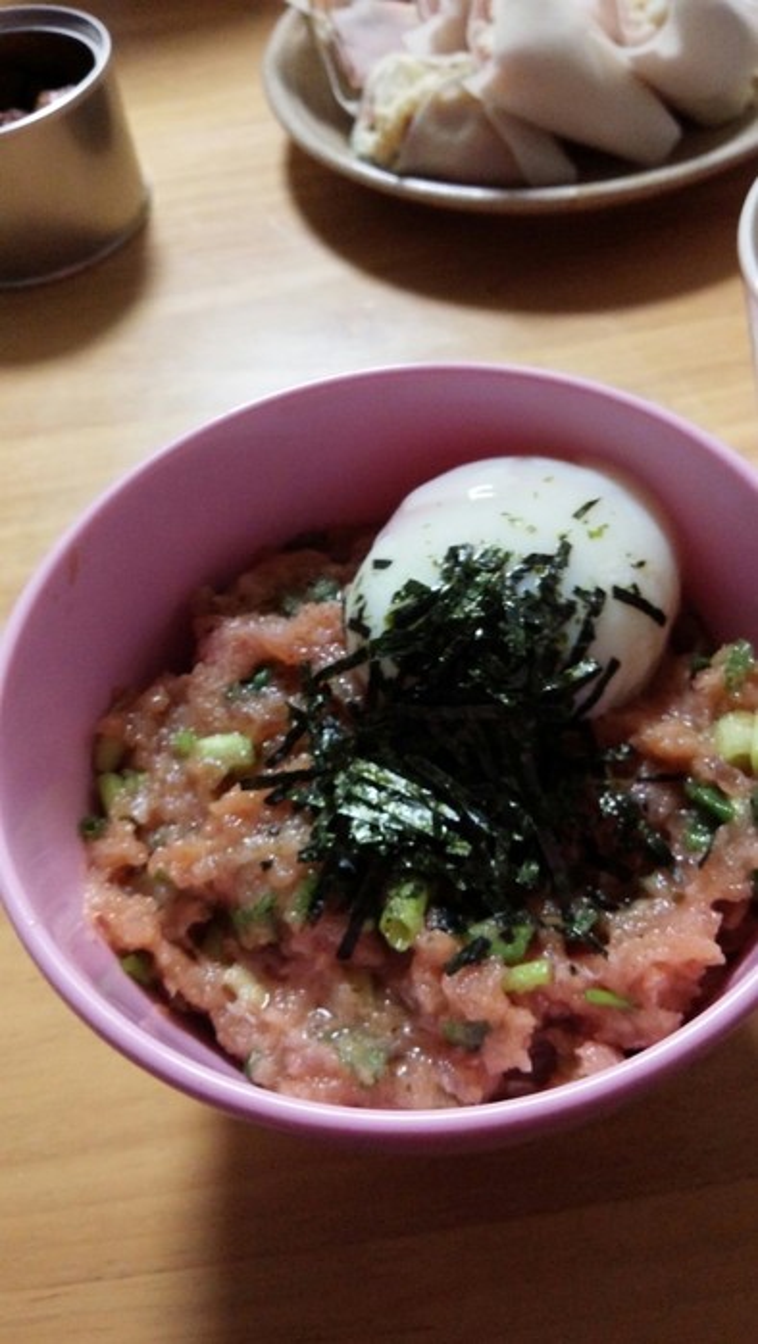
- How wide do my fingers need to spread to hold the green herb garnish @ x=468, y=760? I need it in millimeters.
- Looks like 63 mm.
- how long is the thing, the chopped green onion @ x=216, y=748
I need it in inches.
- 0.5 in, roughly.
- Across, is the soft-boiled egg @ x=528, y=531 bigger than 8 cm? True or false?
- False.
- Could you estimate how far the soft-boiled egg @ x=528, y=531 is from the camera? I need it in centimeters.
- 30.1 cm.
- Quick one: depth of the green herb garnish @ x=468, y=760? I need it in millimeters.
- About 280 mm.
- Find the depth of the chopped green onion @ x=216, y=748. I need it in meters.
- The chopped green onion @ x=216, y=748 sits about 0.294 m away.
